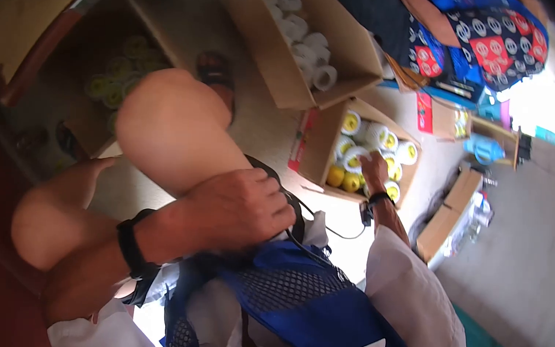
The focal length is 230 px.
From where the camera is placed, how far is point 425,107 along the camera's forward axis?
0.952 meters

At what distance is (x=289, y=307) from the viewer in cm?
19.1

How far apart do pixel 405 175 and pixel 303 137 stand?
0.429 m

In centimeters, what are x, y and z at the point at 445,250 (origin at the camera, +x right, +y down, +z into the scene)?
(112.4, 46.2, 110.8)

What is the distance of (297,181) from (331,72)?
40.0cm

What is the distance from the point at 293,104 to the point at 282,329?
1.632 ft

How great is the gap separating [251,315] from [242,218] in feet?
0.318

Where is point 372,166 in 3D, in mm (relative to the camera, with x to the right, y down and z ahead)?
(265, -23, 590)

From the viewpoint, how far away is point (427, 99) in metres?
0.916

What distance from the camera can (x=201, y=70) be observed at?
0.613 metres

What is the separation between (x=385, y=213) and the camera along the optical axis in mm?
482

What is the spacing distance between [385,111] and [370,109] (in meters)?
0.513

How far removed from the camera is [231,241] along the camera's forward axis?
0.222 m

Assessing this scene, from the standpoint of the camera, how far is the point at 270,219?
24.0cm

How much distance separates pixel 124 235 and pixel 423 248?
1476 mm

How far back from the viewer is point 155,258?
0.200 metres

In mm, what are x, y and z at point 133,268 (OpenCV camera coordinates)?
(-158, 103, 194)

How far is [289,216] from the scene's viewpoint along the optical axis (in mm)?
260
